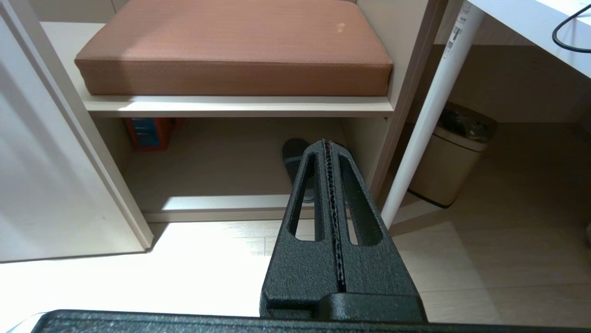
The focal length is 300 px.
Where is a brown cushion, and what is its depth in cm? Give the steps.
Pixel: (231, 46)
Edges: (83, 47), (383, 48)
Size in the image = sqrt((383 - 83)^2 + (48 - 47)^2) = 300 px
Physical size: about 68.7 cm
Distance from the camera = focal length * physical size / size in the image = 300 * 68.7 / 300 = 68.7 cm
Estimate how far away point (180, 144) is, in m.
1.106
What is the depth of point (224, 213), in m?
0.944
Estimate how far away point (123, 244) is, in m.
0.835
